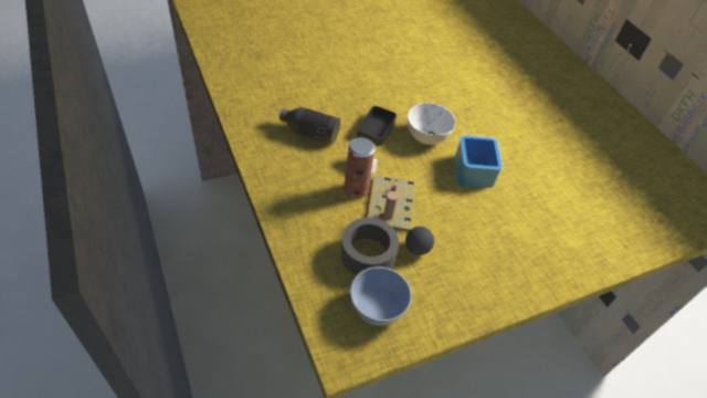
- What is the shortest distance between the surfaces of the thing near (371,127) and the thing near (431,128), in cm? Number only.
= 3.3
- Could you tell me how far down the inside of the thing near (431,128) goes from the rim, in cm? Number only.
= 5.6
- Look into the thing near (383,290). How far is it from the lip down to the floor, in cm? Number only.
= 4.3
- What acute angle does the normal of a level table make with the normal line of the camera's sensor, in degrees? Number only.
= 40
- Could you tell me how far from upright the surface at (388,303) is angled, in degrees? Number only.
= 90
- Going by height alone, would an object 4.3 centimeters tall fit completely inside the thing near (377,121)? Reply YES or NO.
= NO.
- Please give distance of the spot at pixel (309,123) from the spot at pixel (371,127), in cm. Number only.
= 16.2
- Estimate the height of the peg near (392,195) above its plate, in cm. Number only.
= 6.6
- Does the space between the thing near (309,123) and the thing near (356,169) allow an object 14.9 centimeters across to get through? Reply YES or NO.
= NO.
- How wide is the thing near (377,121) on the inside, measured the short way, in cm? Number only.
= 6.1
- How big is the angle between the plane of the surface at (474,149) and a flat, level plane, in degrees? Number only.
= 88
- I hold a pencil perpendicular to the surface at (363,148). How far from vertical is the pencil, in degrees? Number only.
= 2
